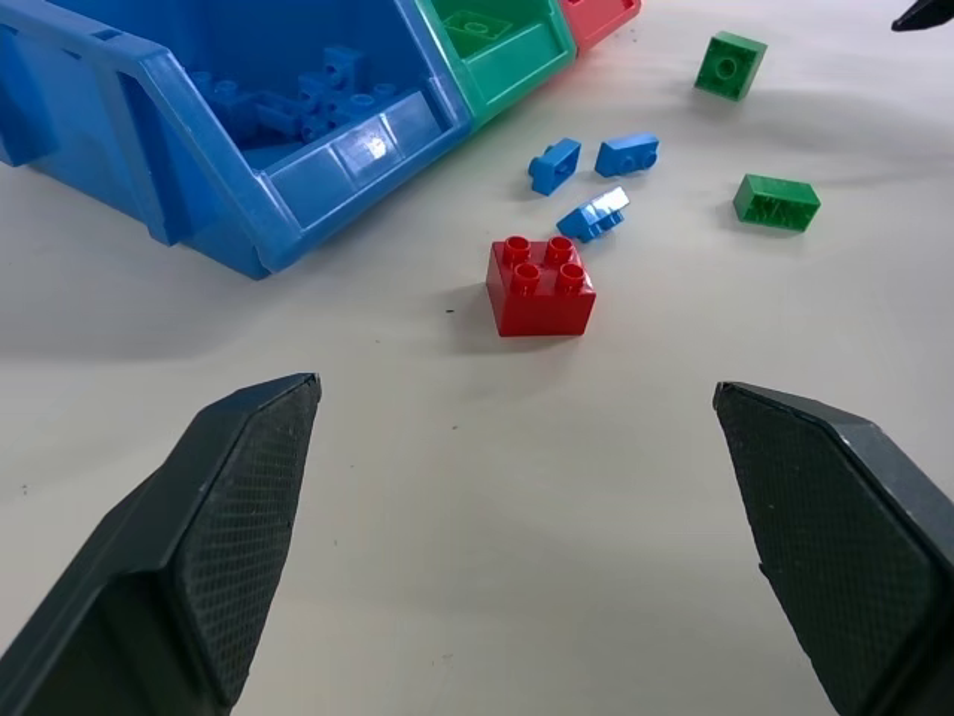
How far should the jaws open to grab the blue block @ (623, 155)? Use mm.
17 millimetres.
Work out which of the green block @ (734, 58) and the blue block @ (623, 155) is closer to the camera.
The blue block.
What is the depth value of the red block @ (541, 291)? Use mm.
199 millimetres.
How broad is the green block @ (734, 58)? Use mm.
32 millimetres.
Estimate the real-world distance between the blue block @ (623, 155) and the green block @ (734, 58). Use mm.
139 millimetres.
